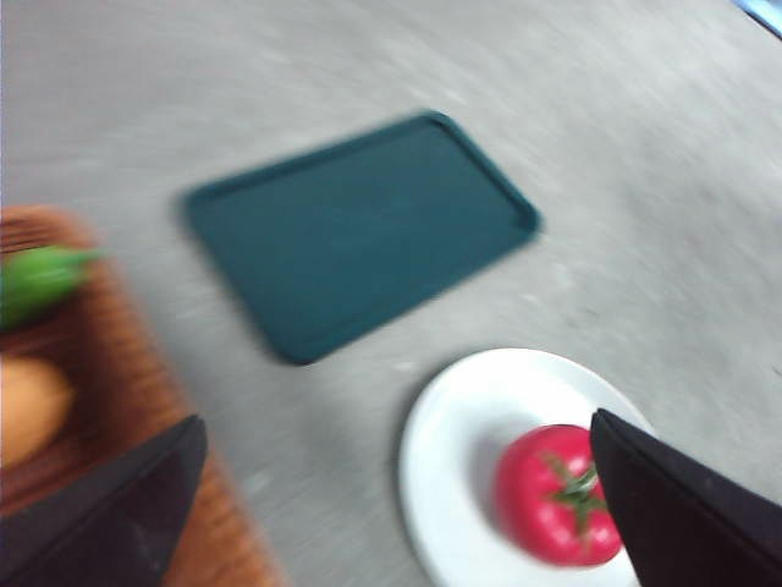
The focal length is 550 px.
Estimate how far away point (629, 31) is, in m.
0.72
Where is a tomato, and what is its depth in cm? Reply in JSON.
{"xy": [550, 502], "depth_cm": 30.7}
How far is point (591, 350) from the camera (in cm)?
43.6
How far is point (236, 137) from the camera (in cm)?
46.3
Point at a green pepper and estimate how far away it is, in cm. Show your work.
Position in the image: (39, 275)
Opposite edges: (23, 250), (57, 301)
Size in pixels = sqrt((57 - 23)^2 + (301 - 250)^2) = 61 px
True size: about 3.0 cm
Distance from the camera = focal length * true size / size in pixels = 550 * 3.0 / 61 = 27.0 cm
